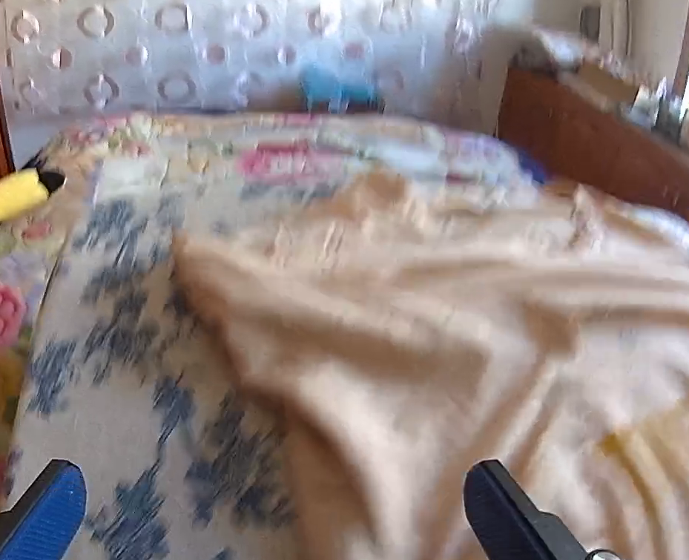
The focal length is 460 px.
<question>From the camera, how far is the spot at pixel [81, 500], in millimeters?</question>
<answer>~93 mm</answer>
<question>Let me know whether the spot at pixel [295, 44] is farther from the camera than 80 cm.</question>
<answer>Yes</answer>
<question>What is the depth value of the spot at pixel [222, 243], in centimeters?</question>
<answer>~24.5 cm</answer>
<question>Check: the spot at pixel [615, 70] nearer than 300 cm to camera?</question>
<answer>Yes</answer>
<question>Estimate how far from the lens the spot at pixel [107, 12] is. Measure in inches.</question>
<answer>~58.4 in</answer>
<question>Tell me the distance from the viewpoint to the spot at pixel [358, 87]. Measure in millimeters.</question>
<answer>~1948 mm</answer>
